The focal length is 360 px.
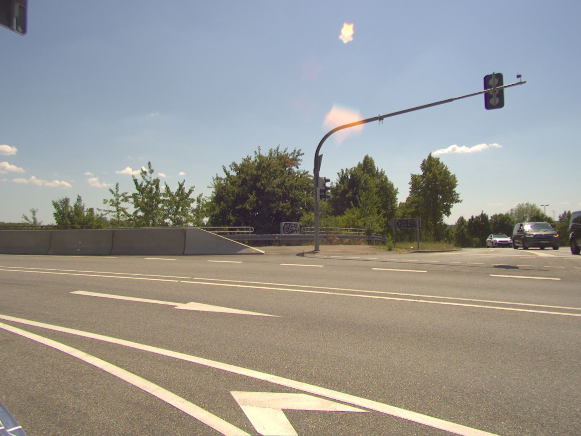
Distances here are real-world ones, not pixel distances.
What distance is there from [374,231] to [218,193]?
11.5 meters

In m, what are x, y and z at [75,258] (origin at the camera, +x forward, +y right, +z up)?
(15.14, -9.25, -1.69)

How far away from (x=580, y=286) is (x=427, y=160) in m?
28.6

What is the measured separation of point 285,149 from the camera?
26685mm

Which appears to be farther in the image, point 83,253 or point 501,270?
point 83,253

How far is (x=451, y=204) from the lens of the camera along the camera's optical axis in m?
34.2

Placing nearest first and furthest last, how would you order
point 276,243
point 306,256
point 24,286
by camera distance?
1. point 24,286
2. point 306,256
3. point 276,243

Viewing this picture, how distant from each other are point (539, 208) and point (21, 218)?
88195mm

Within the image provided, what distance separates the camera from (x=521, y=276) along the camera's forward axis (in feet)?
30.3

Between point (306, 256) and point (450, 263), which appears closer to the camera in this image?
point (450, 263)

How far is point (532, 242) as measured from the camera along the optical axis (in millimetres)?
24855

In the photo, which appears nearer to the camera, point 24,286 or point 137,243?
point 24,286

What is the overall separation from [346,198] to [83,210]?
2084cm

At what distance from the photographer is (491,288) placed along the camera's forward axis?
296 inches

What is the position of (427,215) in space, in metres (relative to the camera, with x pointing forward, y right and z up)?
(35.82, 13.21, 0.22)

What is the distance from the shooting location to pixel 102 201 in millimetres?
20980

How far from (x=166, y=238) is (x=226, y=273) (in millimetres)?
6996

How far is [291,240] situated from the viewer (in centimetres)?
2084

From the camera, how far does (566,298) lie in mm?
6651

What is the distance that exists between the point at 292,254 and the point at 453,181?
23.2 metres

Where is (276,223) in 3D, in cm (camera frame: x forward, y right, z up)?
(2264, -91, -36)

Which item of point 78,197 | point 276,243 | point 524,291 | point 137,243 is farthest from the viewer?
point 78,197

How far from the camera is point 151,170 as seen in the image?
21.2 m
